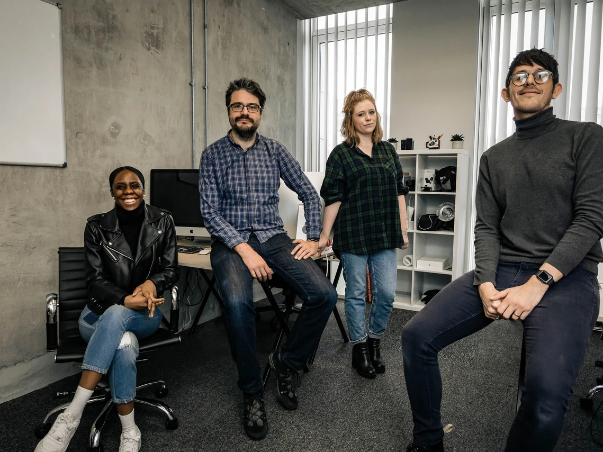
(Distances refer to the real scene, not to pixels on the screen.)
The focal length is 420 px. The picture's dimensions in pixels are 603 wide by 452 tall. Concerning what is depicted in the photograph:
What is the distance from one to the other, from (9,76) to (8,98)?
4.7 inches

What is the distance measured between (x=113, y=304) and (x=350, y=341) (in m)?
1.60

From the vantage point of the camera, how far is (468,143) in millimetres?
4257

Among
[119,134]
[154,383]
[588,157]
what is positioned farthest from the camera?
[119,134]

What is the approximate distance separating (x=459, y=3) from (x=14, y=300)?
4.55 metres

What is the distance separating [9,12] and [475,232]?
2.66m

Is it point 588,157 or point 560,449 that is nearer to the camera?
point 588,157

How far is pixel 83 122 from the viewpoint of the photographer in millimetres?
2673

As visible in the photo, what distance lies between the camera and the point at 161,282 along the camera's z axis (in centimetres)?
213

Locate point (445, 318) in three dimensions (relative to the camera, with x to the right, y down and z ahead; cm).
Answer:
(54, 35, 159)

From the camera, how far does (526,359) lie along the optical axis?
140 centimetres

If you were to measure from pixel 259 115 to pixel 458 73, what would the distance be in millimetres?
2748

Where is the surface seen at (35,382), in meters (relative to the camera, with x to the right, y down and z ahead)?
(-1.58, 0.93, 2.52)

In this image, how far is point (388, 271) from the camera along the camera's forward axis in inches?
101

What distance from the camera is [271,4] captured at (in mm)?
4527

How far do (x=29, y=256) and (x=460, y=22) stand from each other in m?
4.25

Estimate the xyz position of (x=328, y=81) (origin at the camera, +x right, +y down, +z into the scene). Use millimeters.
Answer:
(320, -1703, 4989)

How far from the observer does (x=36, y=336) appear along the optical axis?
253 cm

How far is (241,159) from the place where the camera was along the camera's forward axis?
242 cm

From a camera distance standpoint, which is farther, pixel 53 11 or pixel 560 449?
pixel 53 11

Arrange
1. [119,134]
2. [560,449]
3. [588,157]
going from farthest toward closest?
[119,134] > [560,449] > [588,157]

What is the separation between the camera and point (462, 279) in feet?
5.58

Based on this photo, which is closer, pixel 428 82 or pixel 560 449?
pixel 560 449
